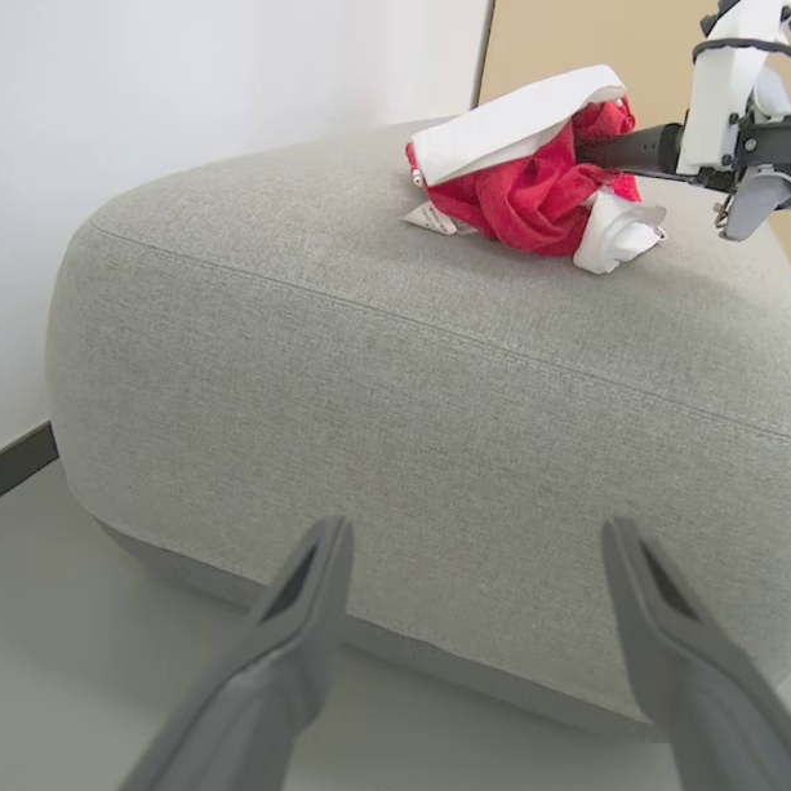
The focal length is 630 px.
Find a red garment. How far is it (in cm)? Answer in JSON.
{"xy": [521, 198], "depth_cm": 36.1}
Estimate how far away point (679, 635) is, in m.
0.078
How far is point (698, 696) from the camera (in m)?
0.070
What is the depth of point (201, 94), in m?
0.731
